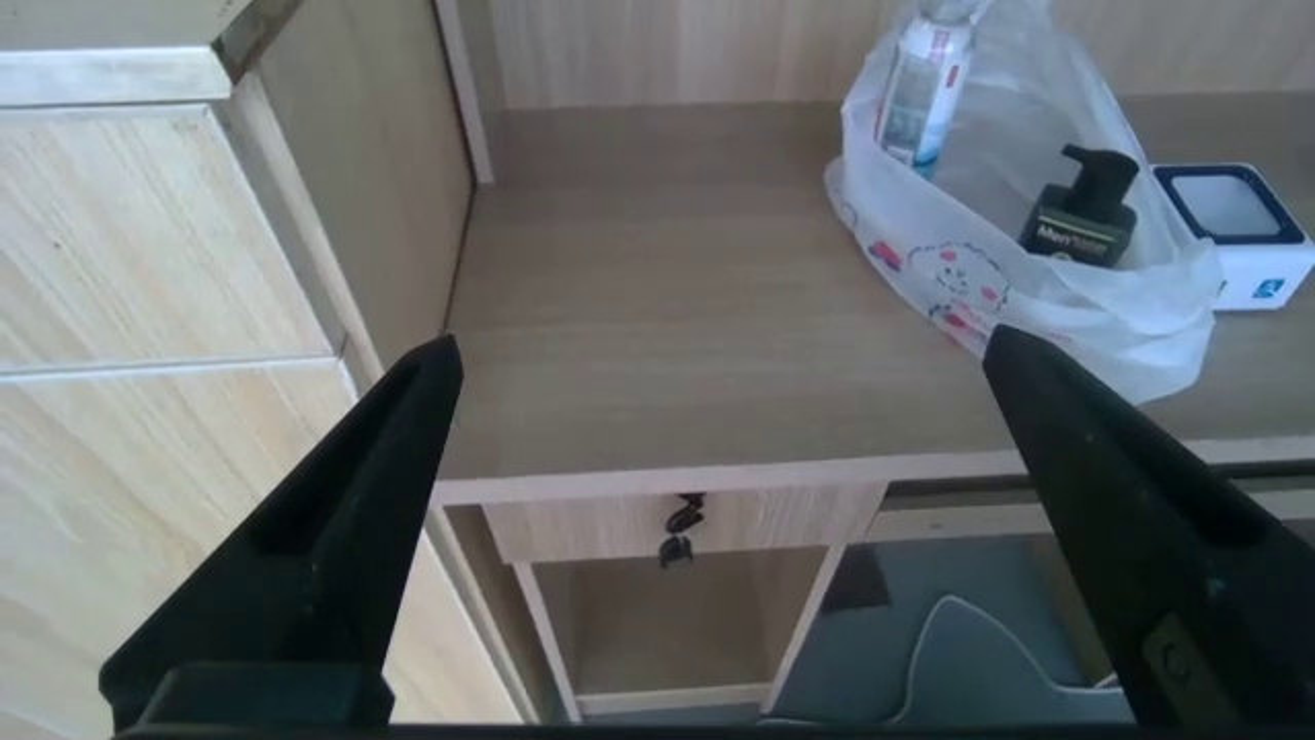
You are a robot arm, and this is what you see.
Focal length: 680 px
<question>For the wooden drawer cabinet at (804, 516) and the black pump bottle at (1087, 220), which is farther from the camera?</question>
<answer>wooden drawer cabinet</answer>
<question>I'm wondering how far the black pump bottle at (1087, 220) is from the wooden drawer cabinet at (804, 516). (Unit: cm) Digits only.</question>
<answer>27.4</answer>
